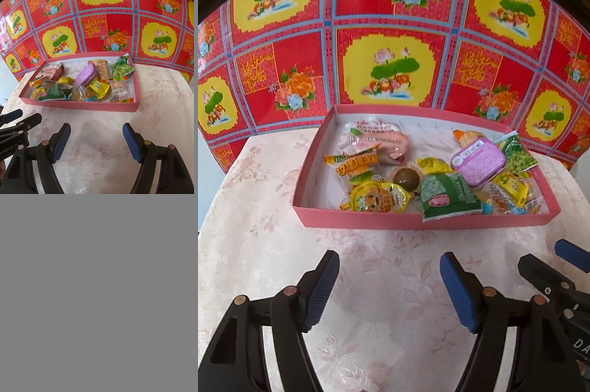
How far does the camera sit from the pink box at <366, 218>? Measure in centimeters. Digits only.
13.7

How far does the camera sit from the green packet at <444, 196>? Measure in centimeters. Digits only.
13.3

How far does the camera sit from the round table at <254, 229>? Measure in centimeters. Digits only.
14.0

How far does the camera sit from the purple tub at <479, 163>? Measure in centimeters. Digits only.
18.0

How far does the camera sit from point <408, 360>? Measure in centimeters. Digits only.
9.2

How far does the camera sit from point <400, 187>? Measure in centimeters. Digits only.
15.6

